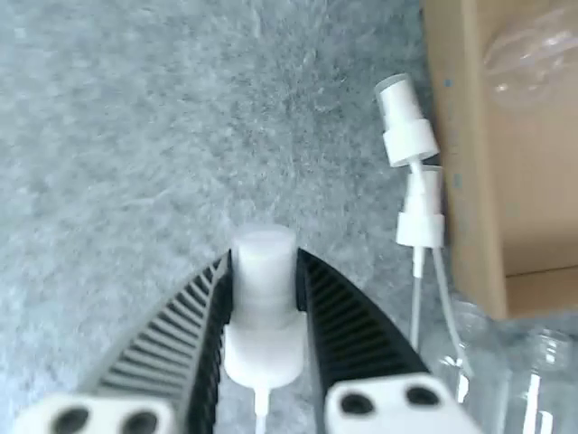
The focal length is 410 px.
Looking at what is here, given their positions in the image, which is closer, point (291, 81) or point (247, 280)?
point (247, 280)

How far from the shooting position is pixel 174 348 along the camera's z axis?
0.093 meters

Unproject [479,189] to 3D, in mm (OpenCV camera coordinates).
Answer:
(80, -13, 172)

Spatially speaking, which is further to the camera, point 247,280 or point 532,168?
point 532,168

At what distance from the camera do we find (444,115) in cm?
20.0

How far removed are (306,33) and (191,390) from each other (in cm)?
18.4

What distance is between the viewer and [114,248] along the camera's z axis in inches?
9.24

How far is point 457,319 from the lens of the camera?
0.745 ft

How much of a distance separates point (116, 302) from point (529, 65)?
257 millimetres

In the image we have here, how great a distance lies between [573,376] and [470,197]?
13.1 centimetres

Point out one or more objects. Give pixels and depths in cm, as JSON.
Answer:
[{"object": "box wall", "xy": [470, 163], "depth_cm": 17.8}, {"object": "loose tops", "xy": [402, 127], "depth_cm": 19.8}]

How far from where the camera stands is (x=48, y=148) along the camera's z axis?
0.230 metres

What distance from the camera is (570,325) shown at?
22.4 centimetres

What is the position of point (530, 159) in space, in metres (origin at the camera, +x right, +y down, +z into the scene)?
(0.126, -0.032, 0.213)

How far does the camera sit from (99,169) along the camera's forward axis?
0.228 meters

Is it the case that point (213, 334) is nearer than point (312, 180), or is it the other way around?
point (213, 334)

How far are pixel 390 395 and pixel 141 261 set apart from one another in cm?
19.0

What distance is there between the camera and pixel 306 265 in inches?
5.08
